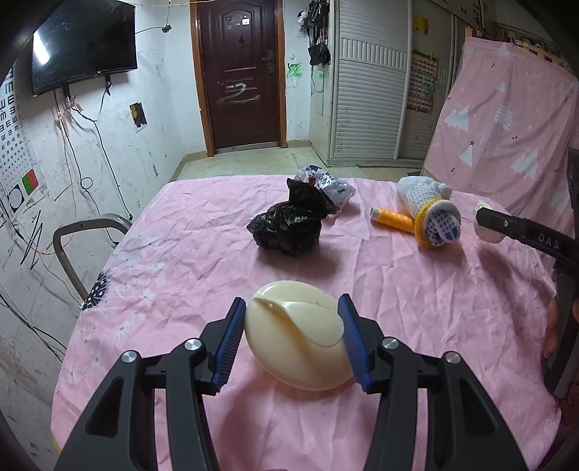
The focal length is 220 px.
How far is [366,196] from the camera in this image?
0.842 ft

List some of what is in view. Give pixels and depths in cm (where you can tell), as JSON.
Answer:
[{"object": "dark door", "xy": [240, 71], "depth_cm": 169.8}, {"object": "metal chair", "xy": [59, 246]}, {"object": "pink tablecloth", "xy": [181, 235], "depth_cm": 20.8}, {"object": "printed wrapper", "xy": [331, 186], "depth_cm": 22.9}, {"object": "orange thread spool", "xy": [393, 219]}, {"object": "black plastic bag", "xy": [289, 226], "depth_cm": 16.8}]

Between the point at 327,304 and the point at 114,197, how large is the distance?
1.32 meters

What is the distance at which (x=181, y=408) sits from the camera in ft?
0.14

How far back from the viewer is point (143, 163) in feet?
4.17

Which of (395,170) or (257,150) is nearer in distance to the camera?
(395,170)

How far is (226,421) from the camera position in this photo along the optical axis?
0.09 metres

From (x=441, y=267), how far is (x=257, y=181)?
0.24 metres

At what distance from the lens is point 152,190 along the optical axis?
4.657ft

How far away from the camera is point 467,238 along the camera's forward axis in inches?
8.14

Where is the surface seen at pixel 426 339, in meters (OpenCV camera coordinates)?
(0.098, 0.067, 0.130)

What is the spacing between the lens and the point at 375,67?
130.6 cm

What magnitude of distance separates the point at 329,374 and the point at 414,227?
17.7cm

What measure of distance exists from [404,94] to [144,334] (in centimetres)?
230.6

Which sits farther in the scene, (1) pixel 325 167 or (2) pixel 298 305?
(1) pixel 325 167

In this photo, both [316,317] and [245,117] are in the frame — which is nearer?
[316,317]

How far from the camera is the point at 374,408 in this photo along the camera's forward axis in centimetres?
9.9

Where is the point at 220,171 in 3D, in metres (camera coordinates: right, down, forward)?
(-0.665, -0.720, 1.965)
